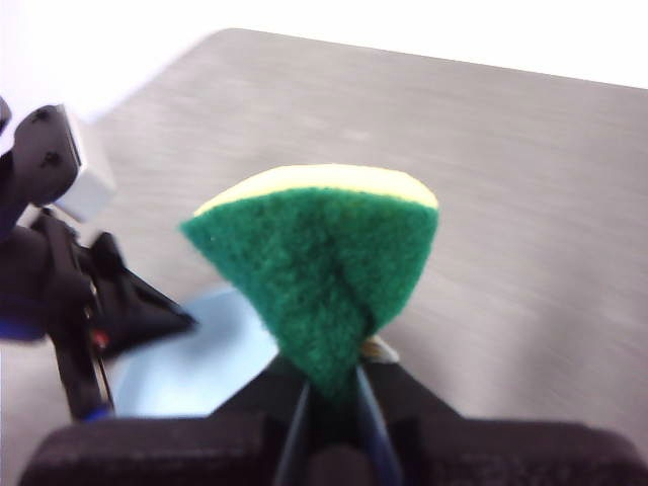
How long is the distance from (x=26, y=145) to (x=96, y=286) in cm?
10.6

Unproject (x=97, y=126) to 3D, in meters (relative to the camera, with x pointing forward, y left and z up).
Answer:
(0.714, 0.365, 0.180)

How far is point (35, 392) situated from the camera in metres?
0.44

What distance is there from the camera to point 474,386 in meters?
0.38

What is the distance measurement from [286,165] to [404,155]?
5.90 inches

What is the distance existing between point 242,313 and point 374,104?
0.36m

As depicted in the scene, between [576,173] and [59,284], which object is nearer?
[59,284]

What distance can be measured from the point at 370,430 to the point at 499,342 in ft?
1.13

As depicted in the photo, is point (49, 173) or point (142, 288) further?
point (142, 288)

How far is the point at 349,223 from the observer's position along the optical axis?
0.310 feet

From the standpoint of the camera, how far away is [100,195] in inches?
9.78

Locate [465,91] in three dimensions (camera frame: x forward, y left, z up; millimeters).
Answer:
(617, -179, 202)

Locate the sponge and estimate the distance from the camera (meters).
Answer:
(319,263), 0.095 meters

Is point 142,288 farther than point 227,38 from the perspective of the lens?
No

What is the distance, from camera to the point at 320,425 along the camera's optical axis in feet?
0.33

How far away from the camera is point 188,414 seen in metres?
0.39

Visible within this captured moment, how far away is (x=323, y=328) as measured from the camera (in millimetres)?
97

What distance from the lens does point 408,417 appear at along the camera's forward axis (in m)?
0.08

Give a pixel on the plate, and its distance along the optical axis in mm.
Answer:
(188,363), 413 mm
